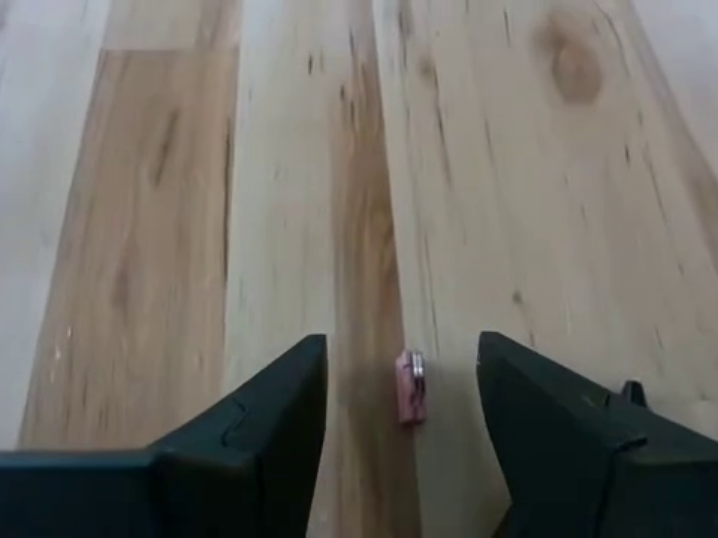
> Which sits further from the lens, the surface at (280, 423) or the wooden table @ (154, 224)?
the wooden table @ (154, 224)
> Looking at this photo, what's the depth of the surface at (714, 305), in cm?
12.8 centimeters
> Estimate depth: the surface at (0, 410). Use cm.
11.0 centimeters
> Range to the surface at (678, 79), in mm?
161 millimeters
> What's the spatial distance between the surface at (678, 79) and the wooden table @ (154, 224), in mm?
173 millimeters
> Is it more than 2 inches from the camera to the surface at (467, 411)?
yes
